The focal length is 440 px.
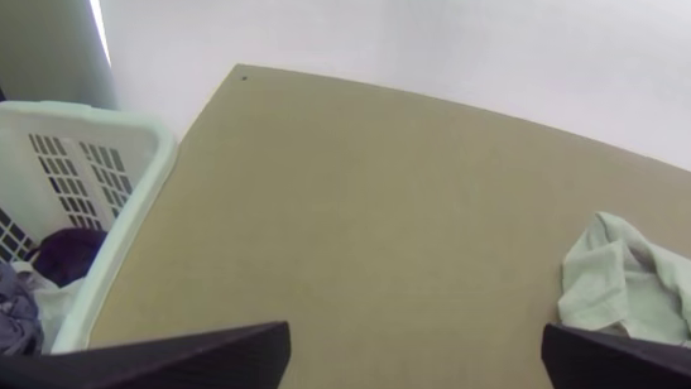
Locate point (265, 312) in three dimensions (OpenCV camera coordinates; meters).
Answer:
(-0.061, 0.087, 0.314)

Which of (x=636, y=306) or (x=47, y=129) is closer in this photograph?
(x=636, y=306)

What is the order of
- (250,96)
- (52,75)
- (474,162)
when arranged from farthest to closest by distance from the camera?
(52,75)
(250,96)
(474,162)

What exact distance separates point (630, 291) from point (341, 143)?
308 millimetres

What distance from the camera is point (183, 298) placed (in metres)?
0.320

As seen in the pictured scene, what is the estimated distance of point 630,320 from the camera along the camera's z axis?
30.4cm

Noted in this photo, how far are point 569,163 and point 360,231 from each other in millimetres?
238

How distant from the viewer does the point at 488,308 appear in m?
0.316

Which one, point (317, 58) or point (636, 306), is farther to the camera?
point (317, 58)

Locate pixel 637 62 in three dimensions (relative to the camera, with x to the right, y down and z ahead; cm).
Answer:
(36.5, -17.9, 45.0)

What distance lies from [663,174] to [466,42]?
0.979 ft

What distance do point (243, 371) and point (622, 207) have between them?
42.5cm

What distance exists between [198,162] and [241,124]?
0.205 feet

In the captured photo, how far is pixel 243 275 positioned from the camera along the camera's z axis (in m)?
0.333

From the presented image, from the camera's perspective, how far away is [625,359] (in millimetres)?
63

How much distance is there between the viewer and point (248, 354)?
0.284 ft

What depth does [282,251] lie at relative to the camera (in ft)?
1.138

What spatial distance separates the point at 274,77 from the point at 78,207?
37.1cm

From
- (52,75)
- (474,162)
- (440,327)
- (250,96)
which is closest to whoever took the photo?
(440,327)

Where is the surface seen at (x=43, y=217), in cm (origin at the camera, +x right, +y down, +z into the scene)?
(-50.2, 2.7, 59.1)

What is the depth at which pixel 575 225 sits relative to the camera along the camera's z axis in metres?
0.367

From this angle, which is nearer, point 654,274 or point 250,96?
point 654,274

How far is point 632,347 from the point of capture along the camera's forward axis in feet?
0.210
